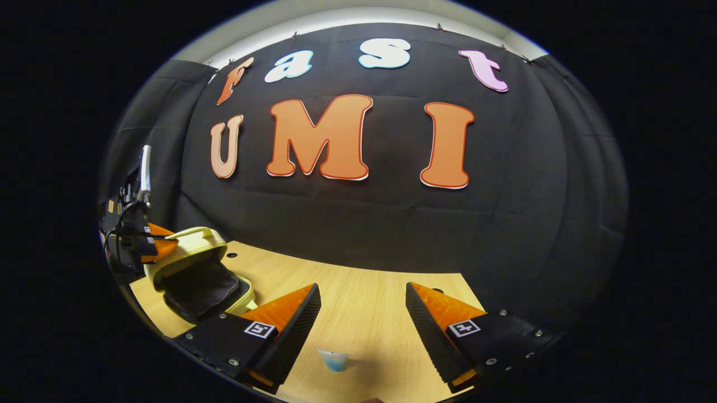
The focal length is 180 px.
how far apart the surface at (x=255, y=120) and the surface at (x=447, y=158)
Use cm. 69 centimeters
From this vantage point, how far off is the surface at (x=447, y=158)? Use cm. 47 centimeters
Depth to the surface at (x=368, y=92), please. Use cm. 45 centimeters
